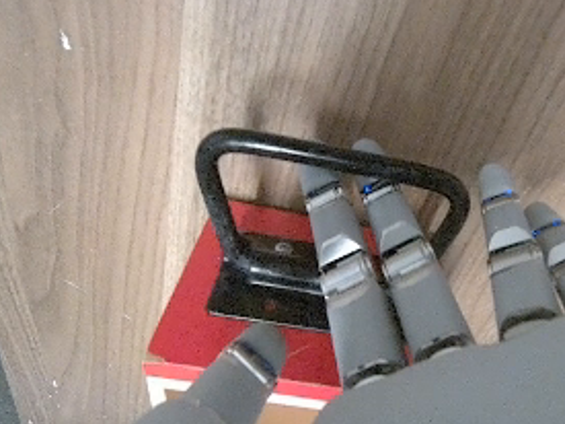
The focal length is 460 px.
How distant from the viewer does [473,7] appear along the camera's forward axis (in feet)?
0.530

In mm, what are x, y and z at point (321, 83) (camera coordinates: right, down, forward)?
(18, -49, 194)

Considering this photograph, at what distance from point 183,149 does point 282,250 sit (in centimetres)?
6.7

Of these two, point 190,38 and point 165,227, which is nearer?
point 190,38

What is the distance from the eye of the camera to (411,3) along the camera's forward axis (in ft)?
0.546

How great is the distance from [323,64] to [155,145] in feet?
0.290

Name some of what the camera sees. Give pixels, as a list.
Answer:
- black handle [282,143]

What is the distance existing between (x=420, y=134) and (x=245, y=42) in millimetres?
79

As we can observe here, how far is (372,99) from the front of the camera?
0.193 m

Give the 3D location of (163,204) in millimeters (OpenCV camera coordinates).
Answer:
(-56, -3, 253)

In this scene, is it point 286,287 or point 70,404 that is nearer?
point 286,287

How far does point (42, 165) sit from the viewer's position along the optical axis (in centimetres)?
25.3

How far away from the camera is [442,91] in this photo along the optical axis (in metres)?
0.183

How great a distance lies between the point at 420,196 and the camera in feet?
0.711

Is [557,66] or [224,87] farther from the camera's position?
[224,87]

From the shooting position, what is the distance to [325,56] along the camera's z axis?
18.7 centimetres

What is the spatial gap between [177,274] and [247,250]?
0.106m

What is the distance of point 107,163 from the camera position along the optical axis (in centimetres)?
24.4
